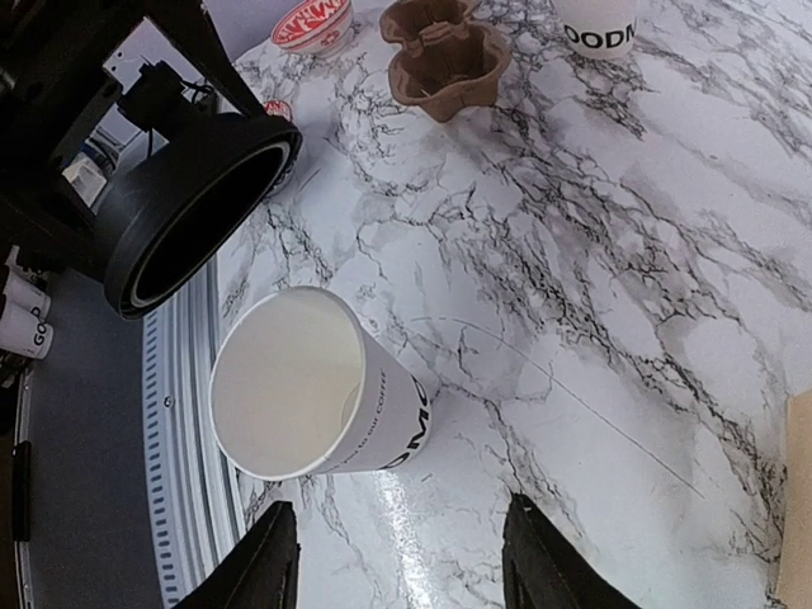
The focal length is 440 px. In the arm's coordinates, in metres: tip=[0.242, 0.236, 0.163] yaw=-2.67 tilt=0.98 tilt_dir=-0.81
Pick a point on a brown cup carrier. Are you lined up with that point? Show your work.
Brown cup carrier: at (452, 60)
Going straight down, the gripper lands at: (510, 507)
Error right in the image ≈ 0.005 m (measured parallel to the ground, though from here the point appears left of the landing spot)
Error up in the image ≈ 0.366 m
Image right, in the arm's axes = (cos(yaw), sin(yaw)) = (cos(-2.67), sin(-2.67)) = (-0.891, -0.454)
Image up, in the arm's axes = (-sin(yaw), cos(yaw)) = (0.454, -0.891)
Move = error right × image right + error up × image up = 0.005 × (-0.891, -0.454) + 0.366 × (0.454, -0.891) = (0.162, -0.328) m
Target = tip + move = (0.242, 0.236) + (0.162, -0.328) = (0.404, -0.092) m
Length of the move = √(0.162² + (-0.328)²) = 0.366 m
Lined up (within 0.02 m)? 0.366 ≥ 0.02, so no
